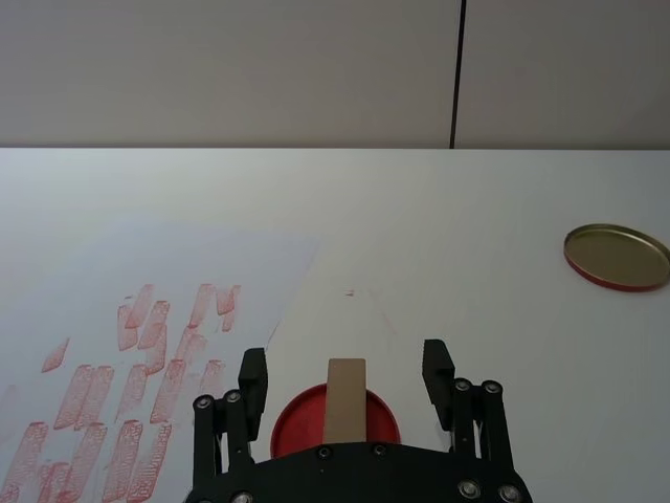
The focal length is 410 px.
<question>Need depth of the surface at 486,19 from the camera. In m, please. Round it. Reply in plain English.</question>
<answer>The camera is separated from the surface at 486,19 by 0.36 m.</answer>
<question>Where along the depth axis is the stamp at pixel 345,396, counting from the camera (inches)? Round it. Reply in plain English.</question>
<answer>The camera sees the stamp at pixel 345,396 at a depth of 6 in.</answer>
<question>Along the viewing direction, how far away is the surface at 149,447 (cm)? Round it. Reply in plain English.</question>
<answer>The surface at 149,447 appears at a camera distance of 22 cm.</answer>
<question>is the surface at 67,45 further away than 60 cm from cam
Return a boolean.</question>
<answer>false</answer>
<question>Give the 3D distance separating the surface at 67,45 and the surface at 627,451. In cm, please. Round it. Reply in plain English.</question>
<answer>The distance of the surface at 67,45 from the surface at 627,451 is about 59 cm.</answer>
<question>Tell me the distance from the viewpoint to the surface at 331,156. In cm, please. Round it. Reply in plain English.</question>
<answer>From the viewpoint of this photo, the surface at 331,156 is 44 cm away.</answer>
